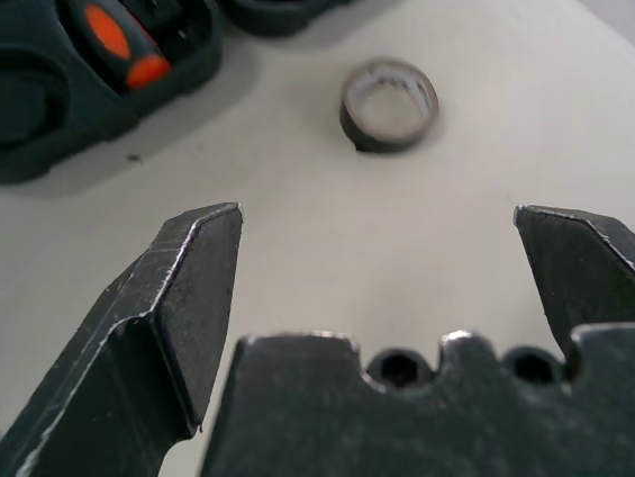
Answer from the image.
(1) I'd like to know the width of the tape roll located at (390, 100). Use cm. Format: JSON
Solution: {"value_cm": 4.5}
